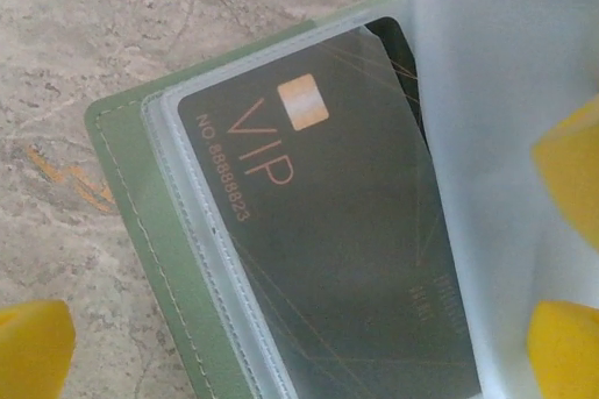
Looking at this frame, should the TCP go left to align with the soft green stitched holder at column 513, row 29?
no
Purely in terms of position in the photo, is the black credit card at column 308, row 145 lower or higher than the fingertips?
higher
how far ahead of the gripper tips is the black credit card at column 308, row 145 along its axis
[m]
0.024 metres
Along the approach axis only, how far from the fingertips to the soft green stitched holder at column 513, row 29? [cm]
4.1 centimetres
